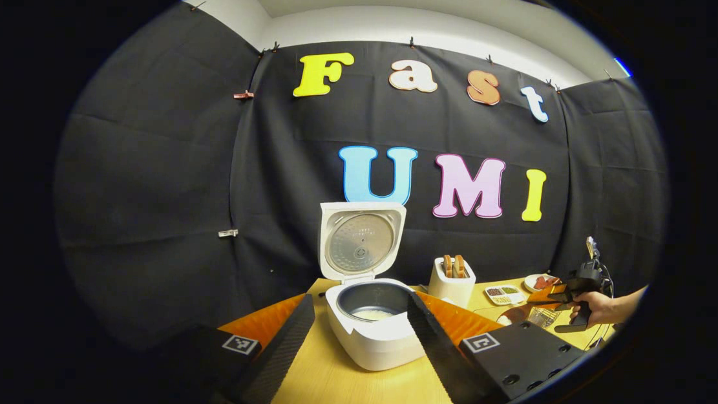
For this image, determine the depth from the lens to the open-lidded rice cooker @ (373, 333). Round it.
29 centimeters

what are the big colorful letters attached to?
a black cloth backdrop

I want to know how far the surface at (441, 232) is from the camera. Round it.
83 centimeters

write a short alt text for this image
Fisheye view from a gripper facing an open white rice cooker on a table, with colorful letters on a black curtain behind it.

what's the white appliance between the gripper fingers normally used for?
cooking rice

